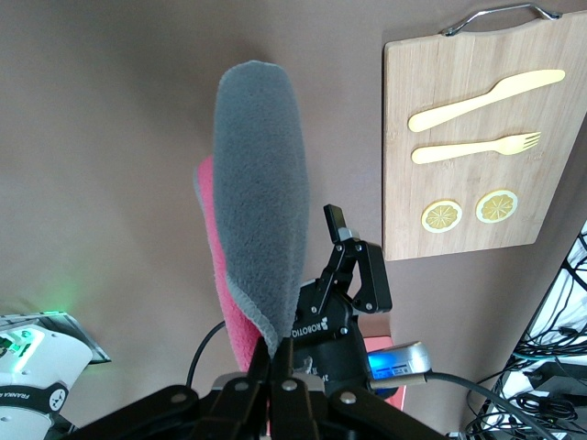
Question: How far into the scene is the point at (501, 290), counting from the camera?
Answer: 25.5 inches.

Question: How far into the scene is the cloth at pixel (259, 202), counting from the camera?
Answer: 6.5 inches.

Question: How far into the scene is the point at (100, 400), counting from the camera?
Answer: 37.2 inches.

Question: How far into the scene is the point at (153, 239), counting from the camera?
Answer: 22.1 inches.

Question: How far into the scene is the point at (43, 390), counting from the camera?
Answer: 24.5 inches.

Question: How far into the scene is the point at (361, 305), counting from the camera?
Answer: 12.8 inches.

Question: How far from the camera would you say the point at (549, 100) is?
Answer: Maybe 16.3 inches.

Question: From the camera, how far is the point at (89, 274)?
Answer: The camera is 24.1 inches from the point at (89, 274).

